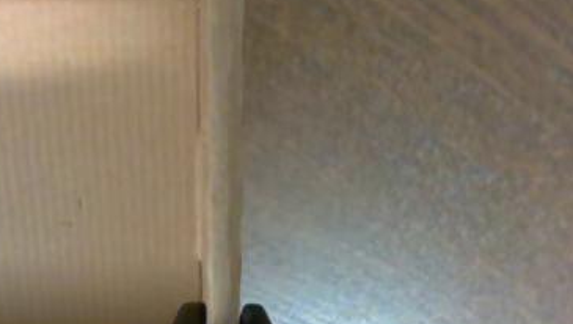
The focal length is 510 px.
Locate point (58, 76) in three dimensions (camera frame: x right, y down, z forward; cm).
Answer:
(-7.1, -2.7, 15.0)

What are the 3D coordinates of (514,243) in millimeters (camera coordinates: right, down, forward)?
(82, 29, 197)

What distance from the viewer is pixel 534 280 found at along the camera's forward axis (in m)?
0.203

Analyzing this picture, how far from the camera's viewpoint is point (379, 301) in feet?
0.640

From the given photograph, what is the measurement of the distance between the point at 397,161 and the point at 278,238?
0.049 meters

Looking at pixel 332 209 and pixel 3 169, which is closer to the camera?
pixel 3 169

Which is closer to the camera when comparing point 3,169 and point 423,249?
point 3,169

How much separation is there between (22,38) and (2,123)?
0.091 feet

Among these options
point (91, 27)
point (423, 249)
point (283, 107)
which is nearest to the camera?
point (91, 27)

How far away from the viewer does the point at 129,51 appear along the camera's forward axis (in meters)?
0.152

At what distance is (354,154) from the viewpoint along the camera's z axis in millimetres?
177

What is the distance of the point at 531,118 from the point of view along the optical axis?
7.25 inches

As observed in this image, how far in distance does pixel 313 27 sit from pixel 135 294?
10.8cm

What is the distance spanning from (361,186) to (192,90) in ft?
0.221

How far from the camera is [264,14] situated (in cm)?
15.9

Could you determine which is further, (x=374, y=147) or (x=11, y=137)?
(x=374, y=147)

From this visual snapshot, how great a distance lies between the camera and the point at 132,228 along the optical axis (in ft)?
0.548

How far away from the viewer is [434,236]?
0.627 feet

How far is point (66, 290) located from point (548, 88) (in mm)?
178

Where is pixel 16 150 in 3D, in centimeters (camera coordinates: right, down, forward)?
(-8.7, -0.4, 15.4)

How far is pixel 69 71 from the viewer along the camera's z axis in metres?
0.151

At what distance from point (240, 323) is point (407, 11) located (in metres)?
0.121

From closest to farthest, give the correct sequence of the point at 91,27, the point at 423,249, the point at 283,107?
the point at 91,27 < the point at 283,107 < the point at 423,249
